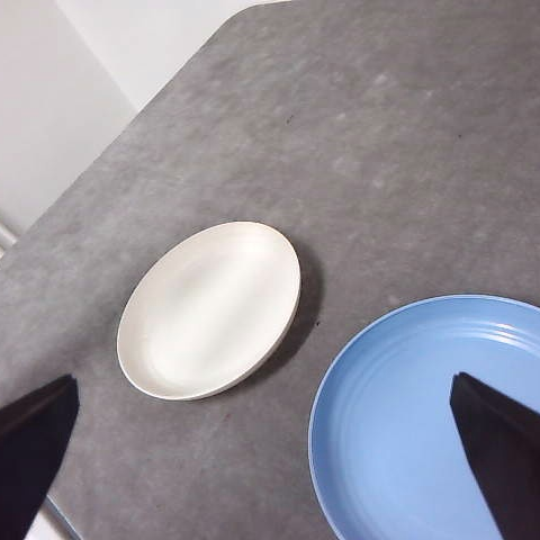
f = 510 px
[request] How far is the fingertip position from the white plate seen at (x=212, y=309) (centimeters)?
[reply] Something like 37.6 centimeters.
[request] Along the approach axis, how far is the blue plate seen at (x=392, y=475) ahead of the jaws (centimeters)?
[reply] Roughly 15.8 centimeters ahead of the tips.
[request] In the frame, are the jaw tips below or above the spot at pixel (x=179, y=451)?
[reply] The jaw tips appear above the spot at pixel (x=179, y=451) in the frame.
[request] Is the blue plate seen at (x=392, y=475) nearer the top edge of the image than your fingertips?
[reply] No.
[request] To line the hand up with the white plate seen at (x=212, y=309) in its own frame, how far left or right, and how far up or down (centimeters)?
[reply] Go 5.1 centimeters to the left and 14.5 centimeters down.
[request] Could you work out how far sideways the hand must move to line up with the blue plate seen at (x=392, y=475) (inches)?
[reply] Approximately 3.3 inches to the right.
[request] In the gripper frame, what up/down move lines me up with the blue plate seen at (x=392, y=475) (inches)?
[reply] In the gripper's frame, the vertical correction needed to align with the blue plate seen at (x=392, y=475) is 6.9 inches down.
